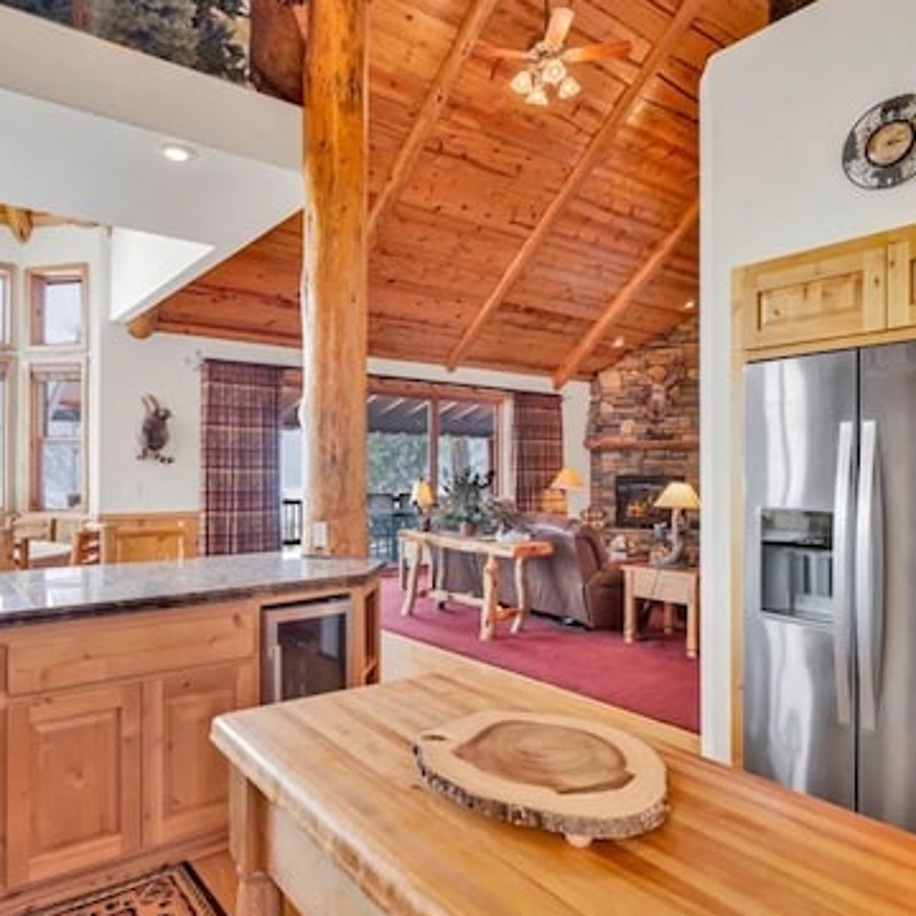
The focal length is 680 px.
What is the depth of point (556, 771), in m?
0.991
